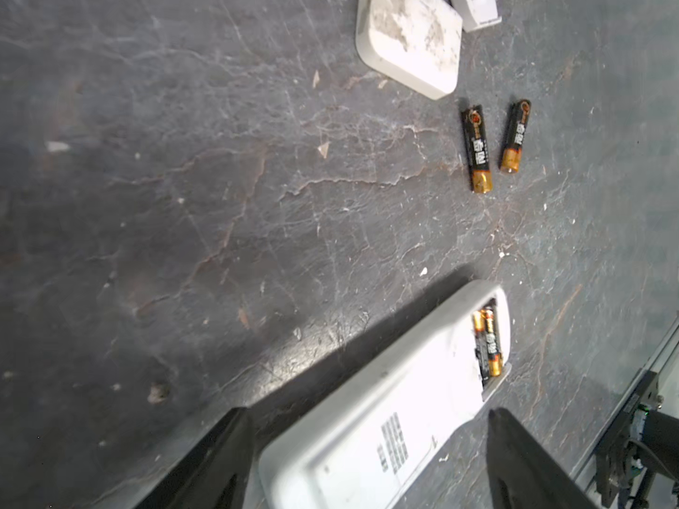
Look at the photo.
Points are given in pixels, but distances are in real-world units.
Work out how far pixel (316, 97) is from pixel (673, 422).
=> 19.4 inches.
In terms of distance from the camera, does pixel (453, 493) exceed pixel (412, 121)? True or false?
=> True.
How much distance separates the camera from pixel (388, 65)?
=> 5.1 inches.
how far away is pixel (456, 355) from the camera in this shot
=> 5.7 inches.
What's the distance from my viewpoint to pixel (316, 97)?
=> 4.8 inches.
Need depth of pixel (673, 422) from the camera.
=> 12.8 inches.
